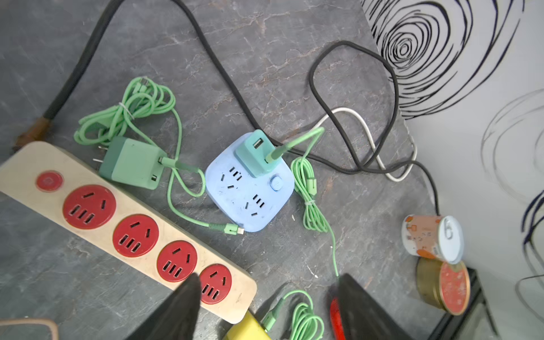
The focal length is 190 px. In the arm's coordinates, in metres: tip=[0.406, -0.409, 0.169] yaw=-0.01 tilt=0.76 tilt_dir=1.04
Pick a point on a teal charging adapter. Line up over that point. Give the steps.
Teal charging adapter: pixel (257, 154)
Spot straight below the gripper: (215, 236)
Gap right in the picture ≈ 0.024 m
Gap up in the picture ≈ 0.082 m
Picture right, in the arm's axes = (cos(yaw), sin(yaw)) = (cos(-0.01), sin(-0.01)) = (1.000, -0.010)
Picture up, in the arm's axes = (-sin(yaw), cos(yaw)) = (0.010, 1.000)
Move = gap right · picture right + gap up · picture up = 0.024 · (1.000, -0.010) + 0.082 · (0.010, 1.000) = (0.025, 0.082) m
New position = tip + move = (0.406, -0.409) + (0.025, 0.082) = (0.431, -0.327) m
Length of the move = √(0.025² + 0.082²) = 0.086 m
Lined up before the move (within 0.02 m)? 0.086 ≥ 0.02, so no
